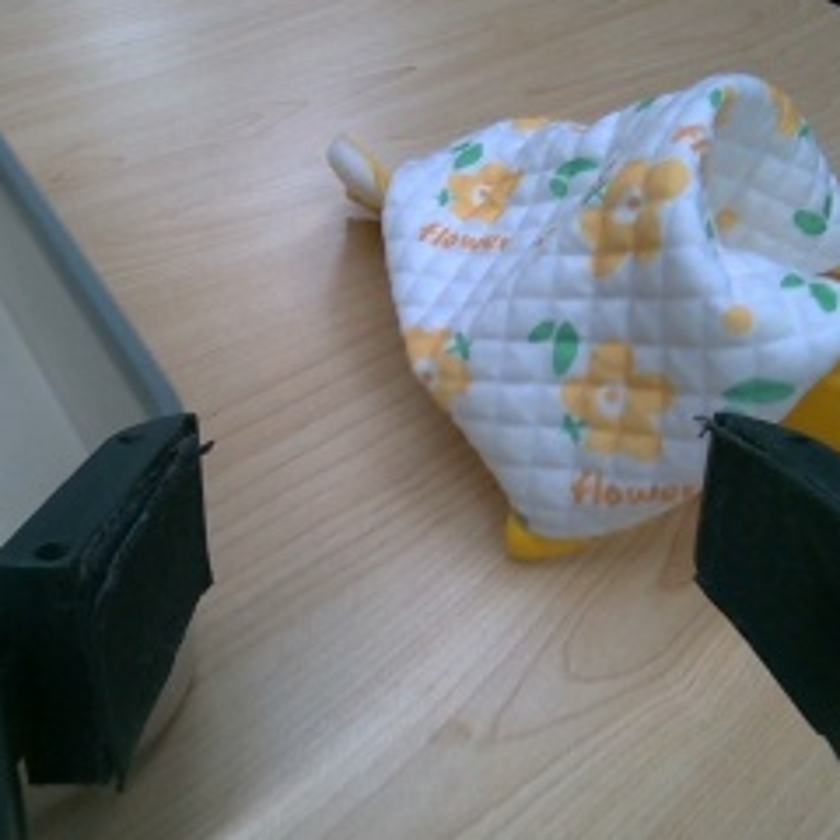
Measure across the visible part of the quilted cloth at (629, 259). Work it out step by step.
Physical span ≈ 13.4 cm
Endpoints: (414, 372), (824, 158)
Span in pixels = √((824 − 414)² + (372 − 158)²) = 462 px
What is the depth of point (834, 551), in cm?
7.7
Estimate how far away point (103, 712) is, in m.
0.070
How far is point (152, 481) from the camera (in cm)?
8.5
